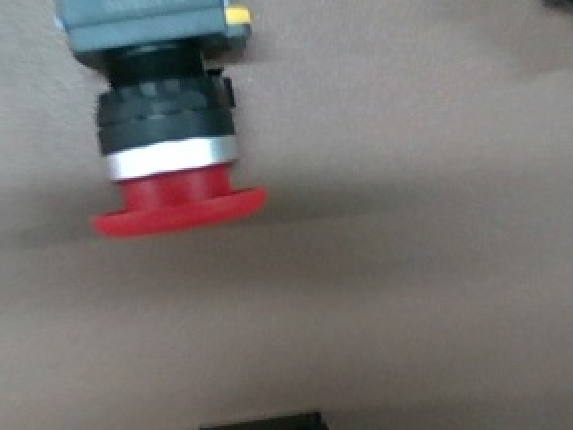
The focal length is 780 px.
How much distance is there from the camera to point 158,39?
0.511 ft

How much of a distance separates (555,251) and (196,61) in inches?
4.12

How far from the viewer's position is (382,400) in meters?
0.201

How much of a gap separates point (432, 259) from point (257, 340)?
49mm

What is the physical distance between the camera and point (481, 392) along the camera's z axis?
20.4cm

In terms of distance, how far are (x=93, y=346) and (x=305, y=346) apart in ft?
0.171

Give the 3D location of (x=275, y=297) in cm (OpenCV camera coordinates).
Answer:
(-0.3, 2.1, 19.4)

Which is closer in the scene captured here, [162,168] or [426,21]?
[162,168]

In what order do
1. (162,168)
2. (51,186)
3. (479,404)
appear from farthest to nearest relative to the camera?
(479,404) → (51,186) → (162,168)

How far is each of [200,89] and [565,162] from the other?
0.097 metres

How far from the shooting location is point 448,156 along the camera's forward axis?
0.195 meters

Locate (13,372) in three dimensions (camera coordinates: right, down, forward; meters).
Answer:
(-0.066, 0.038, 0.187)

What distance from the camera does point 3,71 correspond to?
0.587ft

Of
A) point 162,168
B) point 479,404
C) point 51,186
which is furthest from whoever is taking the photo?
point 479,404

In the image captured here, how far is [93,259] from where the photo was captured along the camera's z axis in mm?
187

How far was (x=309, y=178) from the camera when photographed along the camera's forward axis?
7.53 inches

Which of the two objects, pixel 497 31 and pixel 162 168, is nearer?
pixel 162 168

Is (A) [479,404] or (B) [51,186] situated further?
(A) [479,404]

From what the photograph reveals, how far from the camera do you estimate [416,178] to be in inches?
7.67

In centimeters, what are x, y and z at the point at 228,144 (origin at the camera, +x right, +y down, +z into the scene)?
(-1.2, -1.5, 16.5)

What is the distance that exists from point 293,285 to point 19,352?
6.8 cm

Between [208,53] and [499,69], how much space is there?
0.073 meters

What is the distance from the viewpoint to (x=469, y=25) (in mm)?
192
